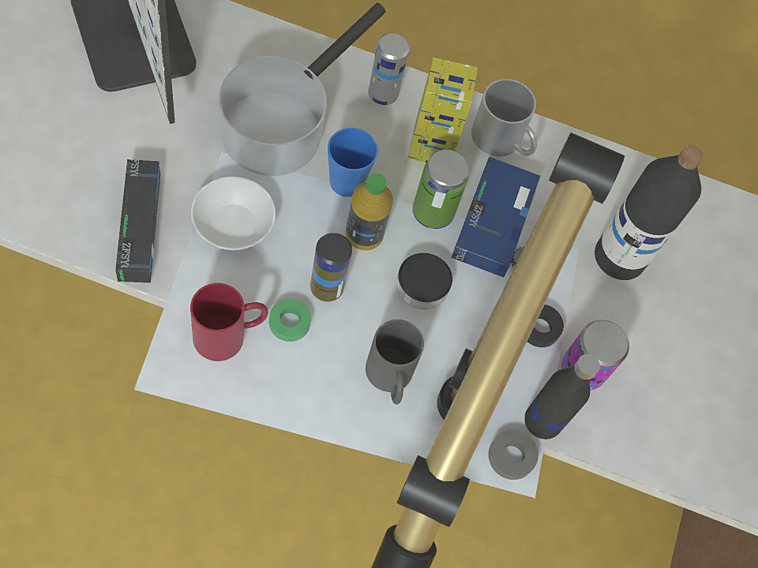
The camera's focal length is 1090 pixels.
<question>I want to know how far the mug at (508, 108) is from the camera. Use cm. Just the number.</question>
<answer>185</answer>
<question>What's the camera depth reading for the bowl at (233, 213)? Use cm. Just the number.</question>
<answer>172</answer>
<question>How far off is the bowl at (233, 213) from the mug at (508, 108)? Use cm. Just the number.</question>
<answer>50</answer>
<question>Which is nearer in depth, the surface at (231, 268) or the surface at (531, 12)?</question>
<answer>surface at (231, 268)</answer>
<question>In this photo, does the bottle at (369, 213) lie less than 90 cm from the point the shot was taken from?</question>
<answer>No</answer>
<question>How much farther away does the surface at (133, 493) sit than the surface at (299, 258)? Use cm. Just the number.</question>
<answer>43</answer>
